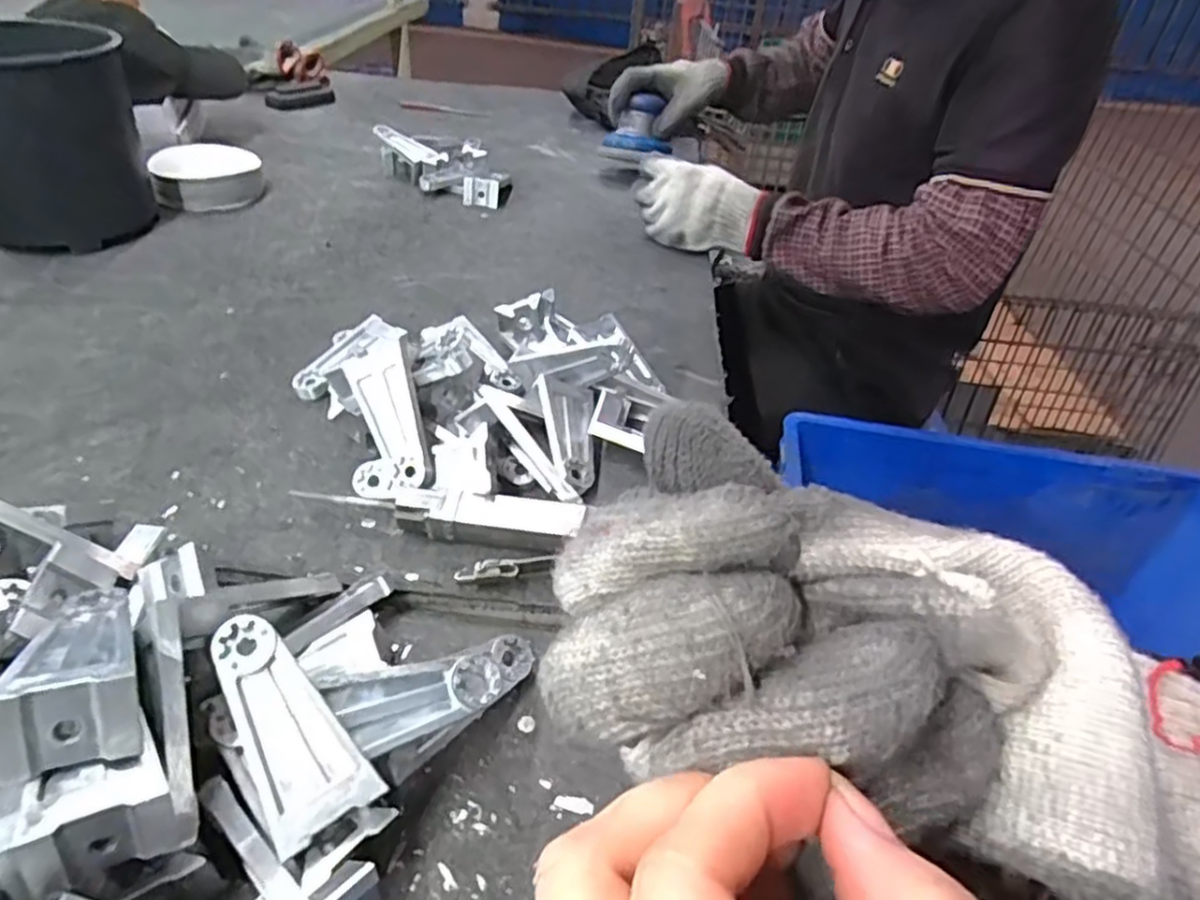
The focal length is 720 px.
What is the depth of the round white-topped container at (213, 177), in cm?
84.4
